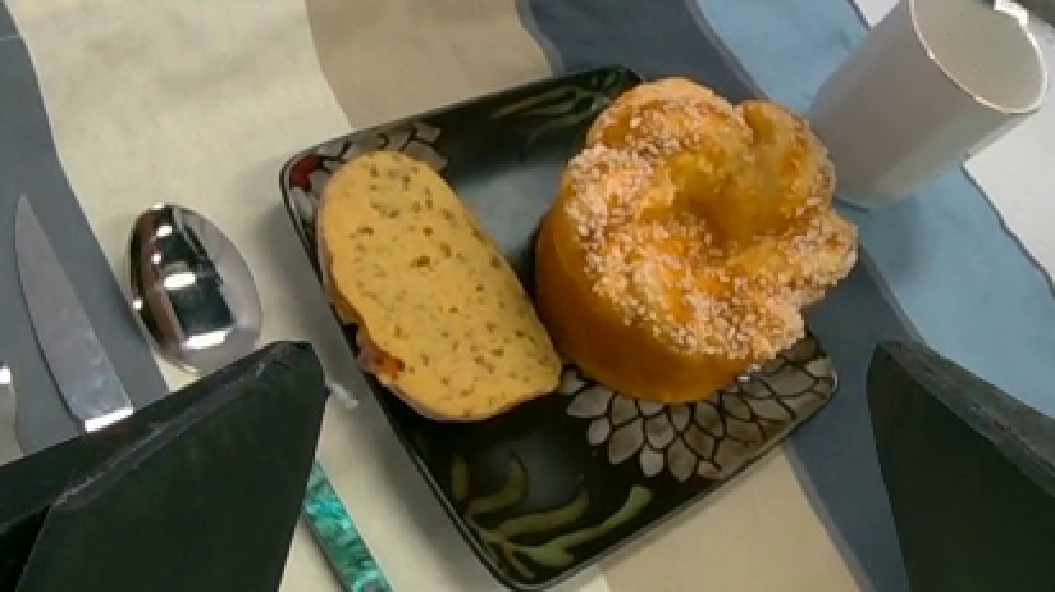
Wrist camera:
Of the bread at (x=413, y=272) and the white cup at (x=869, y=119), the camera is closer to the bread.
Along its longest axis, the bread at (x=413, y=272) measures 10.8 cm.
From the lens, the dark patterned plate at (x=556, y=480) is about 38.6 cm away.
